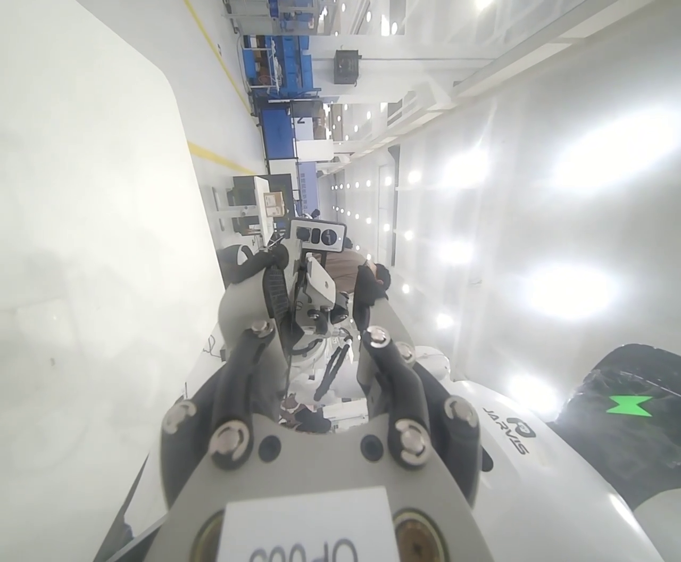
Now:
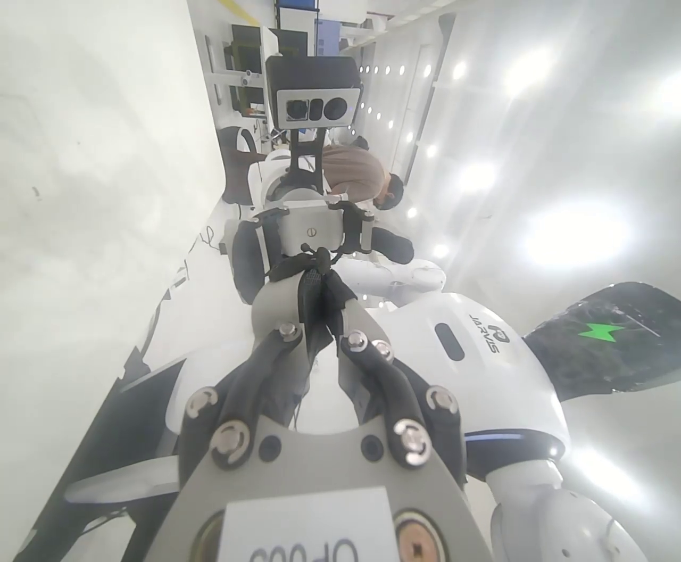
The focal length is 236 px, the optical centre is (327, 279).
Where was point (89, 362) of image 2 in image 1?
[63, 550]
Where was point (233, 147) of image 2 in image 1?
[234, 263]
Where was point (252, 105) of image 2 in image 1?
[250, 226]
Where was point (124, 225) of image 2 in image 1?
[127, 370]
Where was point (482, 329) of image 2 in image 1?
[501, 424]
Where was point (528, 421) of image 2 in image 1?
[599, 551]
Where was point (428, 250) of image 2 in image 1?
[432, 322]
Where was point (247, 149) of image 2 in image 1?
[247, 260]
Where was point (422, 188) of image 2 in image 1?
[410, 266]
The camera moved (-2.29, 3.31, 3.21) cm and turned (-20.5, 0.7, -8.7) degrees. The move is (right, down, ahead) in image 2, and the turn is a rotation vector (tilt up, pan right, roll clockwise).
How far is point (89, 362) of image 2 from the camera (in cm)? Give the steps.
In image 1: (63, 550)
Lens distortion: small
Corrected for the turn = (63, 550) rotated by (20.5, -0.7, 8.7) degrees = (96, 379)
Shift in y = 379 - 362 = 17 px
Pixels from centre = 379 - 279 = 100 px
Depth = (focal length × move down - pixels from centre × move ahead) / shift = (236 × 3.31 - 100 × 3.21) / 17 = (781.16 - 321) / 17 = 460.16 / 17 = 27.1 cm
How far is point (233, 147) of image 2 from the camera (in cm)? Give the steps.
In image 1: (234, 263)
Lens distortion: small
Corrected for the turn = (234, 263) rotated by (20.5, -0.7, 8.7) degrees = (231, 155)
Shift in y = 155 - 147 = 8 px, too small to triangulate
Depth by eye ≈ 199.4 cm
